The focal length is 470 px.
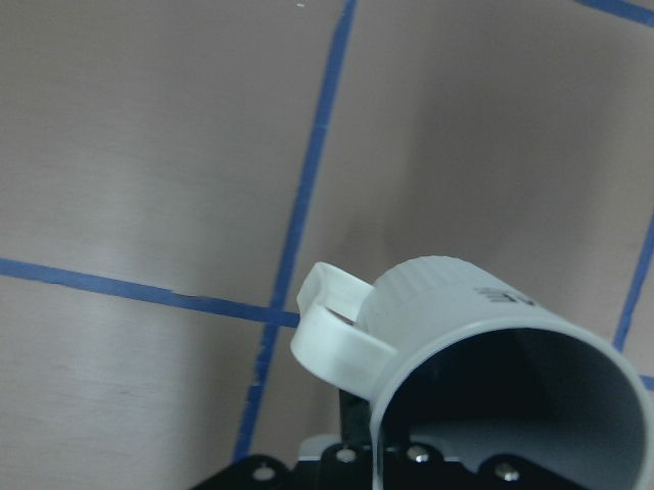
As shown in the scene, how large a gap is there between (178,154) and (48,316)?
0.407 ft

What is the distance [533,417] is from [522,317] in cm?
7.5

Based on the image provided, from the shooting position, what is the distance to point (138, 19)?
0.267 meters

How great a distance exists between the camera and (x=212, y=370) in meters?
0.299

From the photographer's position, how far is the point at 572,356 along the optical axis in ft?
0.567

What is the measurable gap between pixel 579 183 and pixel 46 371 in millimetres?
358

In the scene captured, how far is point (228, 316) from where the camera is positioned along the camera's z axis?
11.64 inches

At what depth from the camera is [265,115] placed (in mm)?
283

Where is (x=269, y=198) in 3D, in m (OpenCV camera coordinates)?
(-0.037, -0.030, 0.289)

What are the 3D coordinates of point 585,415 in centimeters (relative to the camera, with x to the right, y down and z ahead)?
(9.0, 6.0, 16.7)

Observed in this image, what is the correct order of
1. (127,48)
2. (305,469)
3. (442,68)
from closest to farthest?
(305,469), (127,48), (442,68)

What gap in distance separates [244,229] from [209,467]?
0.515 ft

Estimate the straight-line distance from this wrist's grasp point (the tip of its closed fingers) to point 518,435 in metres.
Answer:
0.071

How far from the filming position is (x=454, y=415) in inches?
8.56

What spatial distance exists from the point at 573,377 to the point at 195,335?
21.1 cm

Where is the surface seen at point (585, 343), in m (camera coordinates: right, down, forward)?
(0.088, 0.033, 0.162)

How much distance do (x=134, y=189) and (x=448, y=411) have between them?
21.1cm

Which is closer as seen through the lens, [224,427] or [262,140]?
[262,140]

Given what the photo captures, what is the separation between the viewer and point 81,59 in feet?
0.873

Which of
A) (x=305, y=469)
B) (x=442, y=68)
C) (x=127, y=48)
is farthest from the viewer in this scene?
(x=442, y=68)

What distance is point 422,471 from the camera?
0.352 ft

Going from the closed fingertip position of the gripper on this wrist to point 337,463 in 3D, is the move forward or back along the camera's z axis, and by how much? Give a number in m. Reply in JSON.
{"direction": "back", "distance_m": 0.051}

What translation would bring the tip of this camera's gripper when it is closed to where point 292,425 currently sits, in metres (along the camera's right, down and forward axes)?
(-0.037, 0.059, 0.150)

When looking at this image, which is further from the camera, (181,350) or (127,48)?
(181,350)

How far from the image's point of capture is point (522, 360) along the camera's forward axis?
0.211 meters

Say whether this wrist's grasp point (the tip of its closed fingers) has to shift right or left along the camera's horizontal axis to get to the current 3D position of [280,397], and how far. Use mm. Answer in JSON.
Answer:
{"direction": "left", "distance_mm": 44}

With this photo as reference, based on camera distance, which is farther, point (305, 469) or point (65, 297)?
point (65, 297)
